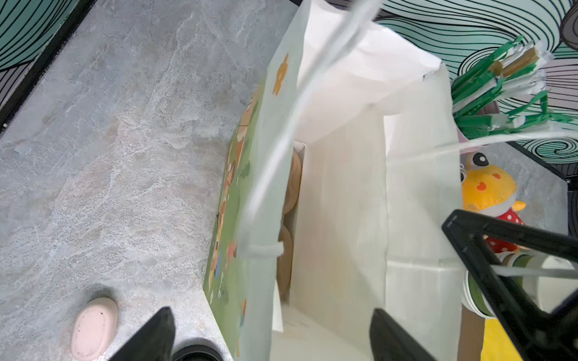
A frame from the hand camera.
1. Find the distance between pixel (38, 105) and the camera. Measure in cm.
29.7
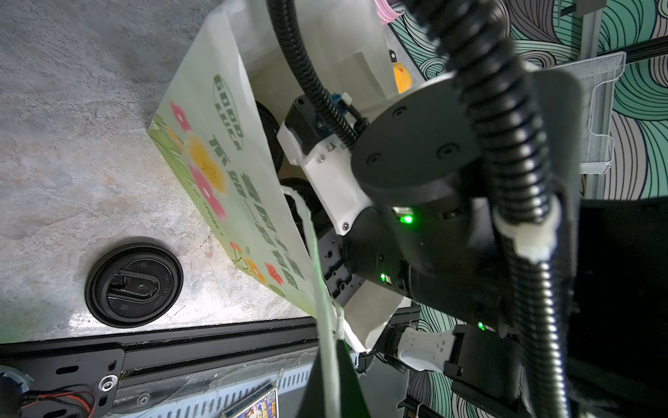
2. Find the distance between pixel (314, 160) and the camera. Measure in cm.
15.4
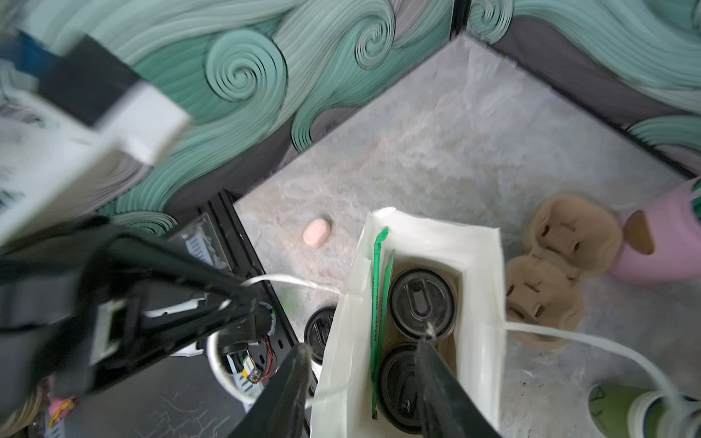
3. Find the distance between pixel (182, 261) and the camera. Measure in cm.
13.4
